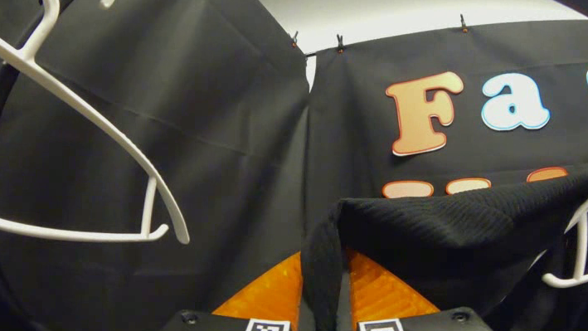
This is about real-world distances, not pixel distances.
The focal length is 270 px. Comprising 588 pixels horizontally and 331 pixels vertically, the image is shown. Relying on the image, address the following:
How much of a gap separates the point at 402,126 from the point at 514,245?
2.434ft

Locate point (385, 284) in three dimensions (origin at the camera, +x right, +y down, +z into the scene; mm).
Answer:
(36, 59, 98)

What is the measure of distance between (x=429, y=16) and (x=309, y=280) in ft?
4.296

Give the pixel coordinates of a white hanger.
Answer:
(582, 249)

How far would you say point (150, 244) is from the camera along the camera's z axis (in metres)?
0.510

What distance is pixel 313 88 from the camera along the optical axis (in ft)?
3.578

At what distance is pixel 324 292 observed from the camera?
0.315 ft

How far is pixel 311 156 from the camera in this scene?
38.66 inches

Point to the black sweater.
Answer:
(460,240)

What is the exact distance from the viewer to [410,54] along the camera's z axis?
86.6 cm

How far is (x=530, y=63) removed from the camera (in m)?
0.533

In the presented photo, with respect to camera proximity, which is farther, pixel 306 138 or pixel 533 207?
pixel 306 138

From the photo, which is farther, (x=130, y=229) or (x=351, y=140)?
(x=351, y=140)

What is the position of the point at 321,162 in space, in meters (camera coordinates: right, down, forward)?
(0.099, -0.013, 0.960)

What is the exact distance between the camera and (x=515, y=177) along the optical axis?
0.526 m

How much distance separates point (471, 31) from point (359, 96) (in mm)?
552

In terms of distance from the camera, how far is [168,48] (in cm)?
53.5

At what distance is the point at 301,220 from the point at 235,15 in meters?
0.820

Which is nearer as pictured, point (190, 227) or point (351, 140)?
point (190, 227)
